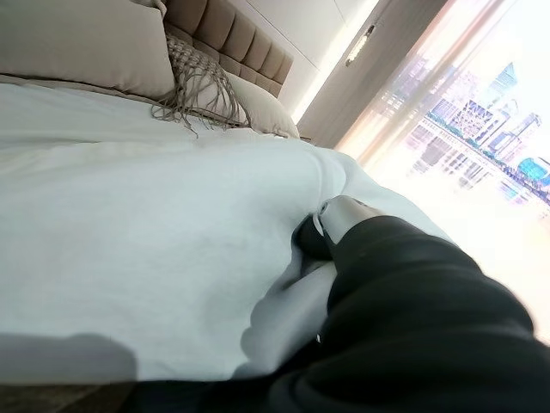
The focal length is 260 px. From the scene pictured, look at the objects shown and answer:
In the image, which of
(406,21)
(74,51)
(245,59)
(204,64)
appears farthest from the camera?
(406,21)

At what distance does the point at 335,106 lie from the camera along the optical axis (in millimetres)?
2419

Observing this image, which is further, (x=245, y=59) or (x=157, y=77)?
(x=245, y=59)

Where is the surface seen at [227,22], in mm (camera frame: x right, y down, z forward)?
(-214, -890, 1244)

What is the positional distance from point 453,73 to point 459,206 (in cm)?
108.1

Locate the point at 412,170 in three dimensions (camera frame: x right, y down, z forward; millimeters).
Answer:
(1268, -376, 2425)

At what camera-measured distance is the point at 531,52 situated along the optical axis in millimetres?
1846

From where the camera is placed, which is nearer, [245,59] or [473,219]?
[245,59]

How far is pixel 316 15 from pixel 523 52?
4.930 feet

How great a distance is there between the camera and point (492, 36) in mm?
1935

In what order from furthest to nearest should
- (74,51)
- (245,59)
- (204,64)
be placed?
(245,59) → (204,64) → (74,51)

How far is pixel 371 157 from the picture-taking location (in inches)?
100.73

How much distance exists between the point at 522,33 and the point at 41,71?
2759 millimetres

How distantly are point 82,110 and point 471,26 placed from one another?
2.619 metres

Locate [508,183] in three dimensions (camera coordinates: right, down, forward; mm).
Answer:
(1825, -223, 2081)

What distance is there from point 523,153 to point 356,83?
1.357 meters

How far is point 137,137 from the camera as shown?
656 mm

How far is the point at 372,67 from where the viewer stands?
220.7cm

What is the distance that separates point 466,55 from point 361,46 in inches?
31.52

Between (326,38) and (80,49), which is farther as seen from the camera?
(326,38)

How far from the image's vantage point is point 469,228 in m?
2.367

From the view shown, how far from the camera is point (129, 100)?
79.2 centimetres

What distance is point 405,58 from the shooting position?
2201 millimetres
